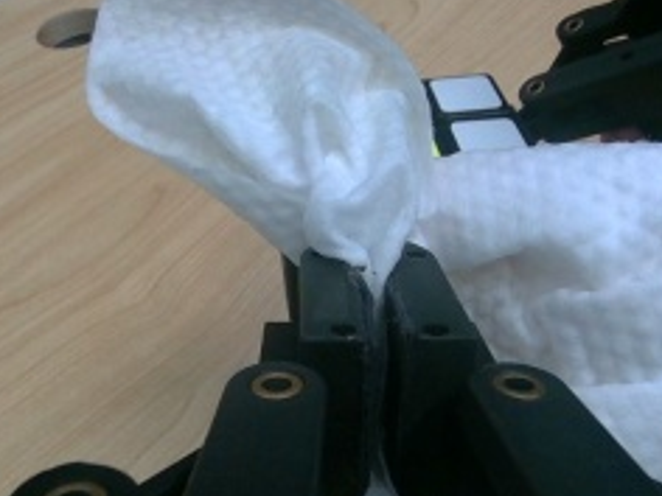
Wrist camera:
**what's the real distance the white wet wipe near 301,113 to the point at 615,169
Report lengths in centimetres. Format: JSON**
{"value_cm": 5.0}

**Which object, the white wet wipe near 301,113 or the point at 71,295, has more distance to the camera? Format: JSON**
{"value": "point at 71,295"}

**Between the point at 371,281 and the point at 511,245, how far is it, in centimetres? Format: JSON**
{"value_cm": 2.2}

**What's the range from the camera to the point at 511,245, in centimetres? Format: JSON**
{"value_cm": 9.5}

**From the camera, how far is the point at 352,194, in centimetres? Format: JSON**
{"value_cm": 9.9}

